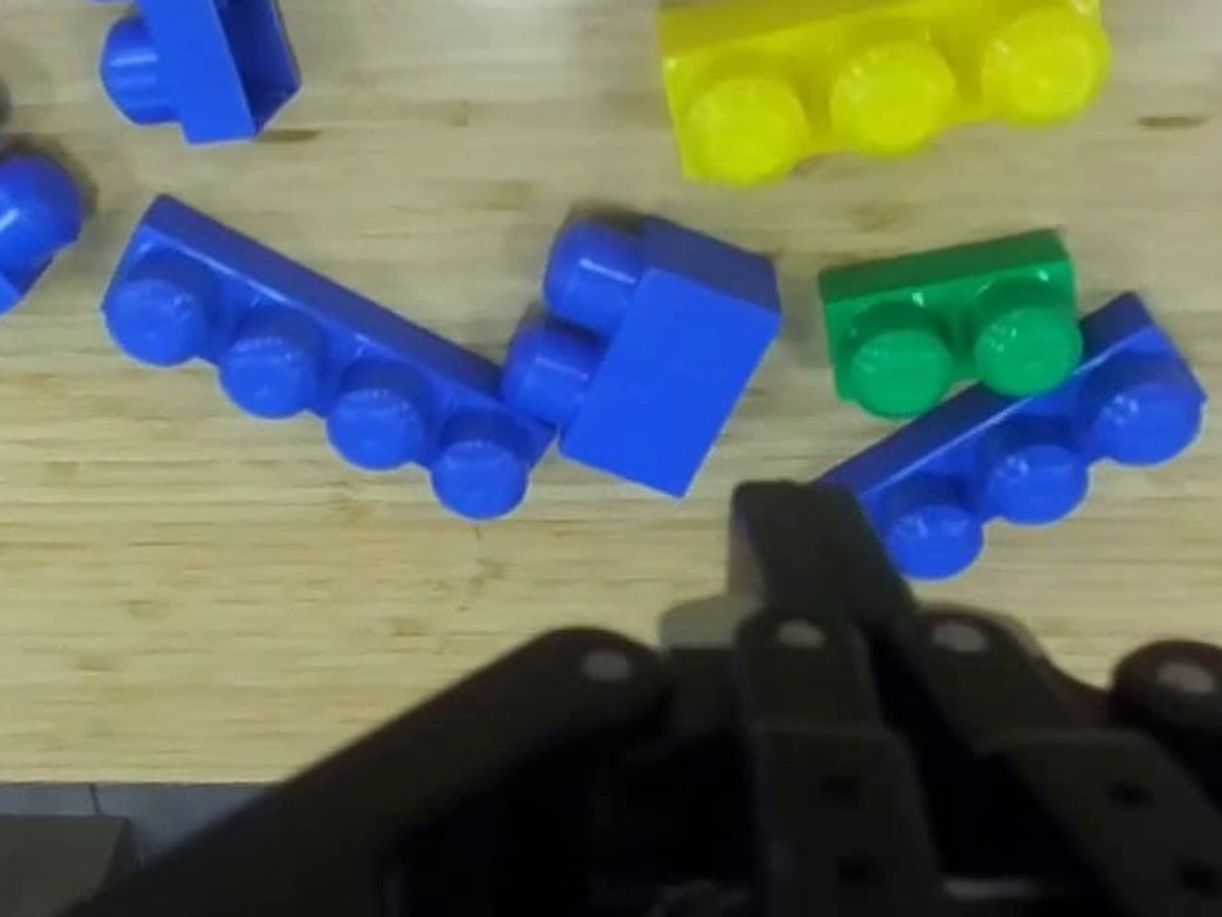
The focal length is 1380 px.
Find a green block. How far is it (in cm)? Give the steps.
Position in the image: (947, 316)
Edge pixels: (829, 349), (1074, 306)
Span in the image = √((1074 - 829)² + (349 - 306)²) = 249 px
Physical span ≈ 6.1 cm
Distance from the camera = focal length · physical span / span in the image = 1380 · 6.1 / 249 = 33.8 cm
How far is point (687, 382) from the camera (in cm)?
36.2
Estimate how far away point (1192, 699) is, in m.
0.117
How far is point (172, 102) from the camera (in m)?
0.332
